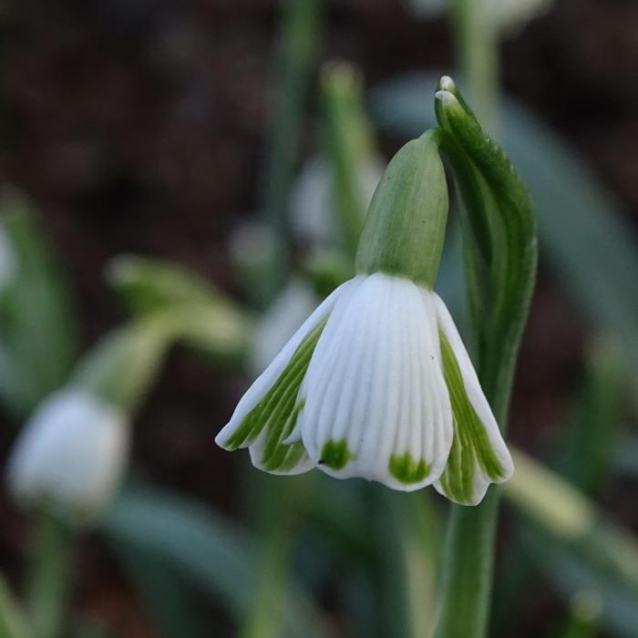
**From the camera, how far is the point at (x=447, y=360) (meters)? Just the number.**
0.158

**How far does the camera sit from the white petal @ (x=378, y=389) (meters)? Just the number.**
0.153

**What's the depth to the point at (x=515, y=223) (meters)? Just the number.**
0.172

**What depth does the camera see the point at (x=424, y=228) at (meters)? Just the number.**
0.158

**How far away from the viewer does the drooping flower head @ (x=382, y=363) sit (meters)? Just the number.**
0.154

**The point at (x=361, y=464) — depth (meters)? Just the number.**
0.152

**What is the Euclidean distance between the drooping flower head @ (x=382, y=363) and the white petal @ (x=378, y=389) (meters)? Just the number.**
0.002

